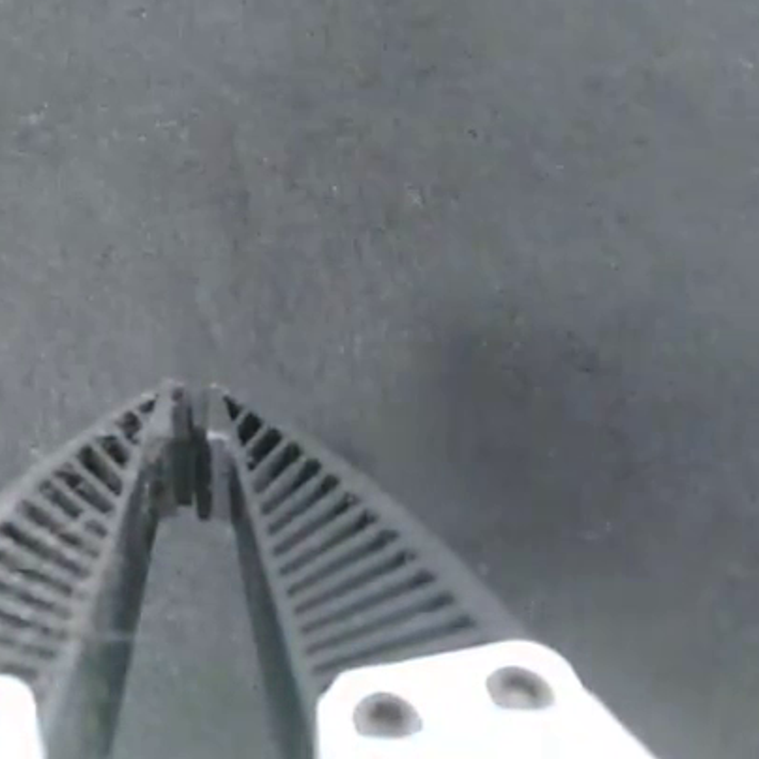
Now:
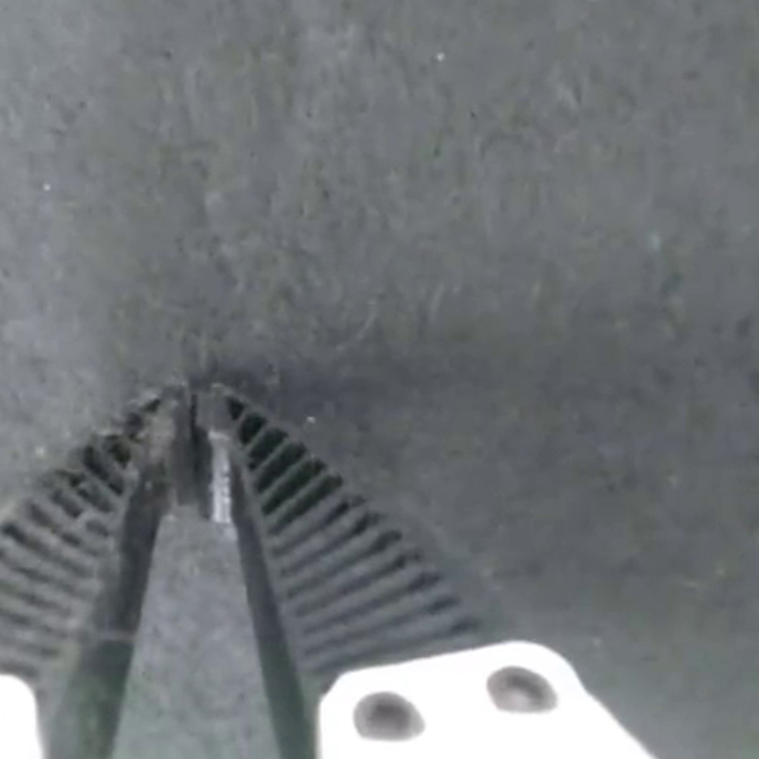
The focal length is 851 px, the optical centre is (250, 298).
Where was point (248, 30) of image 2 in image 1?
[214, 188]
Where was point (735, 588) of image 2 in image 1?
[625, 546]
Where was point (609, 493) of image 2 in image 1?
[508, 476]
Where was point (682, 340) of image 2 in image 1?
[533, 354]
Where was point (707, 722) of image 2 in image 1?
[637, 674]
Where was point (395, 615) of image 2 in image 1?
moved
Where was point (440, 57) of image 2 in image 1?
[335, 189]
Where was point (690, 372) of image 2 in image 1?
[544, 376]
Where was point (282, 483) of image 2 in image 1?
on the gripper
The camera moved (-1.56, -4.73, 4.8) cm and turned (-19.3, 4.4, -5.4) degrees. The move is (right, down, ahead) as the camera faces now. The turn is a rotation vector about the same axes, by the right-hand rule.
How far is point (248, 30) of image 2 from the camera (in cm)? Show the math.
In image 1: (214, 188)
Lens distortion: small
With the camera's turn undone = (214, 188) rotated by (19.3, -4.4, 5.4) degrees = (166, -138)
Parallax in y = -138 - 30 = -168 px
Pixels from centre = -138 - 298 = -436 px
Depth = (focal length × move down - pixels from centre × move ahead) / parallax = (851 × (-4.73) - (-436) × 4.8) / (-168) = (-4025.23 - (-2092.8)) / (-168) = -1932.43 / (-168) = 11.5 cm
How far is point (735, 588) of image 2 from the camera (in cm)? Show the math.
In image 1: (625, 546)
Lens distortion: small
With the camera's turn undone = (625, 546) rotated by (19.3, -4.4, 5.4) degrees = (525, 279)
Parallax in y = 279 - 588 = -309 px
Pixels from centre = 279 - 298 = -19 px
Depth = (focal length × move down - pixels from centre × move ahead) / parallax = (851 × (-4.73) - (-19) × 4.8) / (-309) = (-4025.23 - (-91.2)) / (-309) = -3934.03 / (-309) = 12.7 cm
